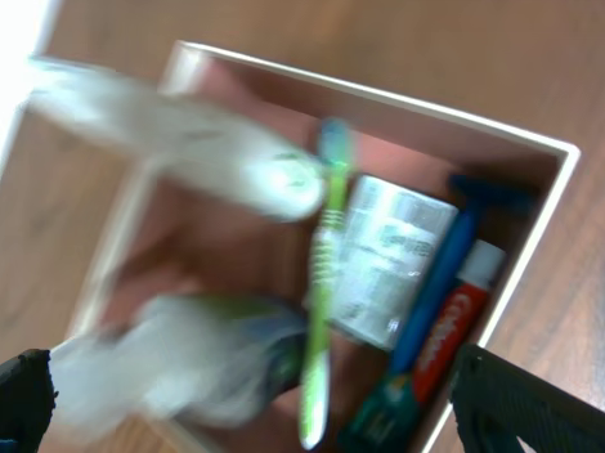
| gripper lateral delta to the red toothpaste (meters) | 0.114 right |
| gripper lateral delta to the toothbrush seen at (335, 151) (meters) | 0.056 right |
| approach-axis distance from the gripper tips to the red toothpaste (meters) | 0.102 |
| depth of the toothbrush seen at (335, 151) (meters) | 0.250 |
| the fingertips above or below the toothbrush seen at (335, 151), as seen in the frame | below |
